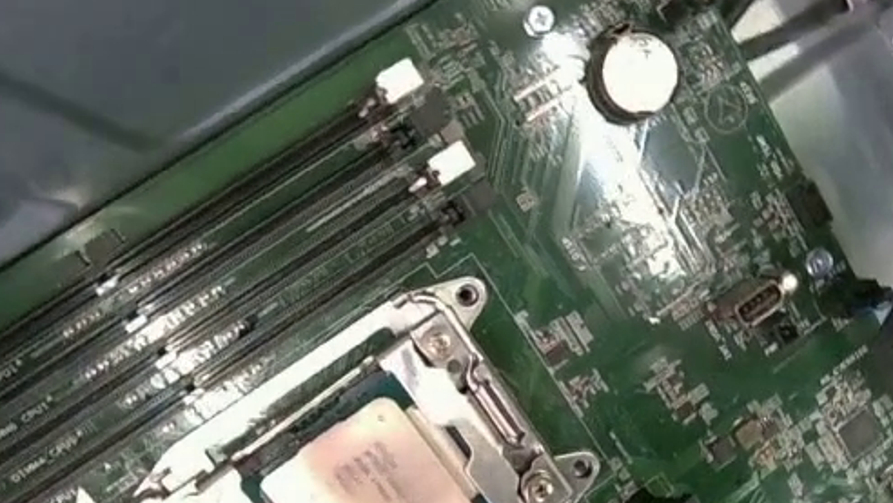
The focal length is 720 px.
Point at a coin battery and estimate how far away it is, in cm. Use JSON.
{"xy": [632, 71], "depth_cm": 17.8}
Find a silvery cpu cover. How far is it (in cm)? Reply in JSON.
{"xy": [496, 427], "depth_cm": 18.2}
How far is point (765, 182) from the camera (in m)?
0.20
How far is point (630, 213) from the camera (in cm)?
18.9
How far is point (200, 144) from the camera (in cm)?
16.3
